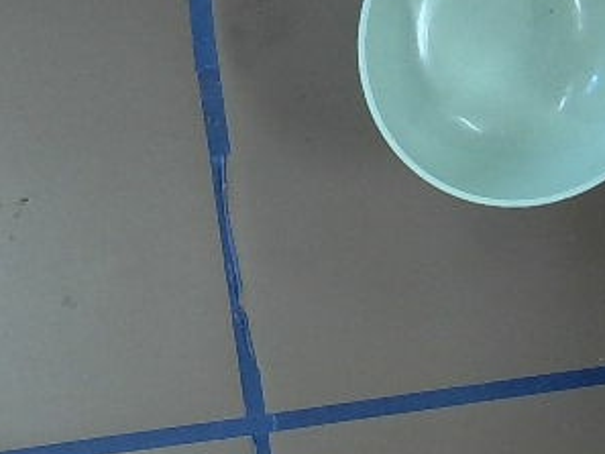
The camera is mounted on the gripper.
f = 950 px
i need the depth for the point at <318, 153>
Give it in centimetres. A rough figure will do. 44
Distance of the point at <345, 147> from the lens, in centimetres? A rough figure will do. 44
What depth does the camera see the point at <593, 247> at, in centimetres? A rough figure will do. 47
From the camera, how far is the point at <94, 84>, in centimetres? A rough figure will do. 43
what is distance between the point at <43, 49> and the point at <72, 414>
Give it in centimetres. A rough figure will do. 18
